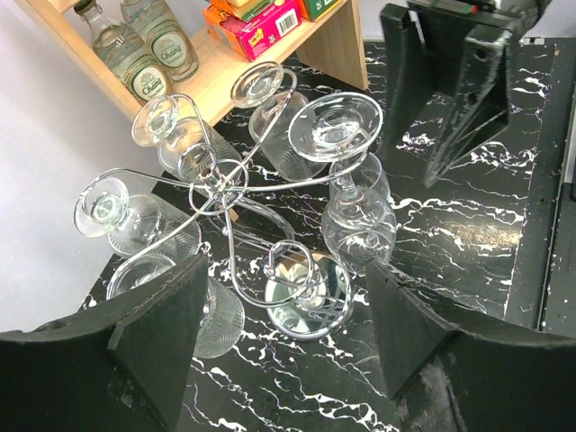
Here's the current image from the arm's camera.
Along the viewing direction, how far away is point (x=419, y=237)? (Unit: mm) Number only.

558

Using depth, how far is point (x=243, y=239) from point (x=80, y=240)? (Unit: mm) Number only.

312

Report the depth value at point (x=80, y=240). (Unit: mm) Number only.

661

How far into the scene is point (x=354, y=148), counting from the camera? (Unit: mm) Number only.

246

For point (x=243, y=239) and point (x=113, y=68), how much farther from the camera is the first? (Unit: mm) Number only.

184

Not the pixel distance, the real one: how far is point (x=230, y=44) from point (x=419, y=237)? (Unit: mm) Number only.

430

